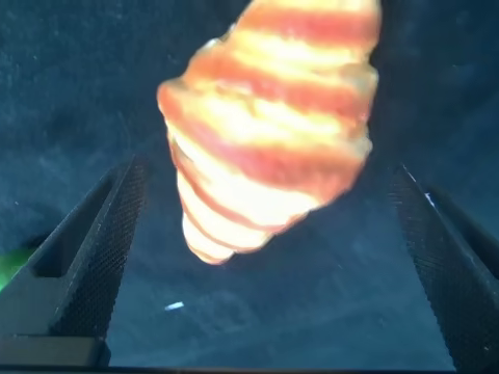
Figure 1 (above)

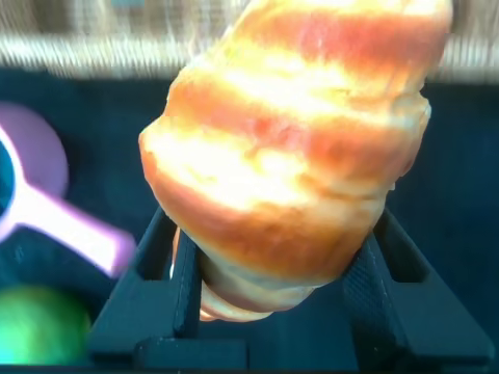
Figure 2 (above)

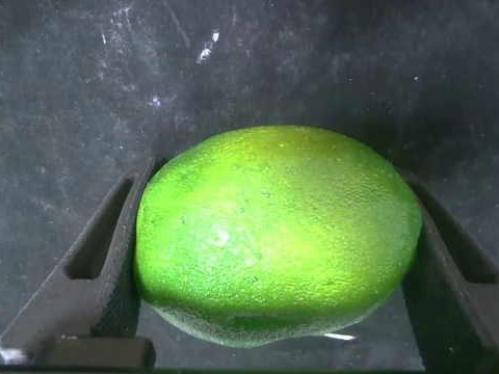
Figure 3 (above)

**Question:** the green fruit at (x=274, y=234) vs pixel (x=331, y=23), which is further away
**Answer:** pixel (x=331, y=23)

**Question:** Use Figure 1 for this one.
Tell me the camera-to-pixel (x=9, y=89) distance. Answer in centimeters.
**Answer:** around 15.4 cm

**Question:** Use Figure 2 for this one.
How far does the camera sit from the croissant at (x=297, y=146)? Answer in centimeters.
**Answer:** around 6.7 cm

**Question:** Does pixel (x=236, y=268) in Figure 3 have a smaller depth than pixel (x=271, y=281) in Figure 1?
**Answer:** yes

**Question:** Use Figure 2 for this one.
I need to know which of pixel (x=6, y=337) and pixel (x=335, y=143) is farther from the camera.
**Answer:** pixel (x=6, y=337)

